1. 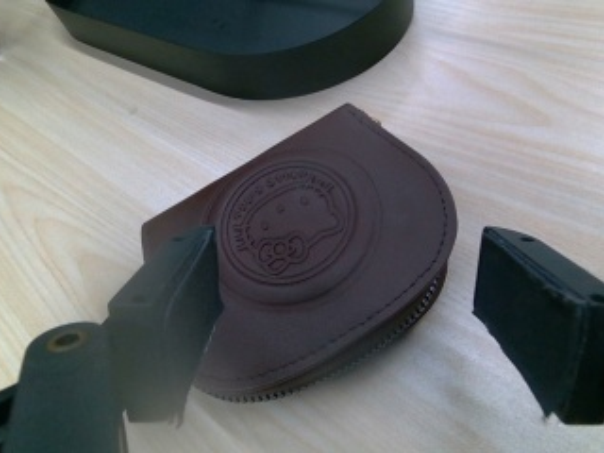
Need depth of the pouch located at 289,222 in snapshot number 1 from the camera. 0.14 meters
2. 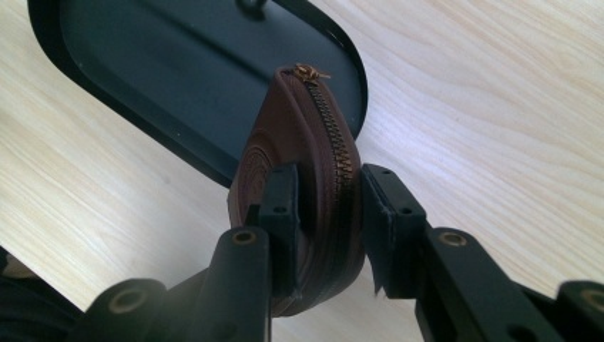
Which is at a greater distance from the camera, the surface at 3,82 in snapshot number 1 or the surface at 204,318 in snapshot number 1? the surface at 3,82 in snapshot number 1
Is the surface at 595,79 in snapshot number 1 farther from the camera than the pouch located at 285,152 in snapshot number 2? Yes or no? yes
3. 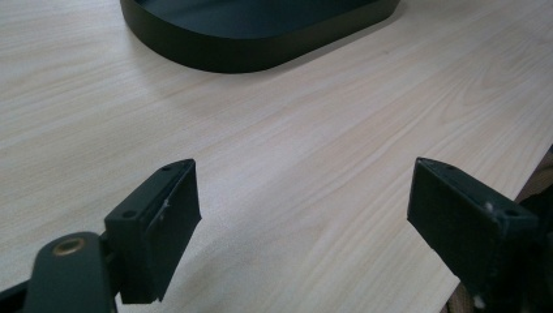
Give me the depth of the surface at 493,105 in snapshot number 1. 0.19 meters
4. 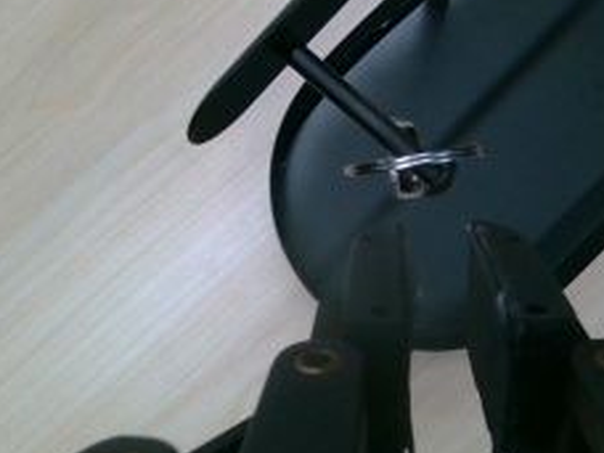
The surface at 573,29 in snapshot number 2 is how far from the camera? 0.24 meters
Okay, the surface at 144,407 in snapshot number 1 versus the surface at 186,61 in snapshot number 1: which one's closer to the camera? the surface at 144,407 in snapshot number 1
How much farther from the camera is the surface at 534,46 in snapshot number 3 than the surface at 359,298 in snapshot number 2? 0.06 meters
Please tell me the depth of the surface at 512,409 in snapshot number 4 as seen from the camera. 0.08 meters
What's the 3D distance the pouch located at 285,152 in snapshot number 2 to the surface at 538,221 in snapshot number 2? 0.24 meters
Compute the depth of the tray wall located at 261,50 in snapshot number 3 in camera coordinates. 0.19 meters
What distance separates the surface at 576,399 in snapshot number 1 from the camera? 0.07 meters
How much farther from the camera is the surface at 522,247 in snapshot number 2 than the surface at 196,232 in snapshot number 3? 0.11 meters
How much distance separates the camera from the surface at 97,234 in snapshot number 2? 0.28 meters
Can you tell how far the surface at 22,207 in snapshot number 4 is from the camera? 0.31 meters
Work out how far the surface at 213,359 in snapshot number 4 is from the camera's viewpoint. 0.29 meters
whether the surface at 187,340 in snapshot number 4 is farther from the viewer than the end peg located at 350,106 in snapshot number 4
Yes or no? yes
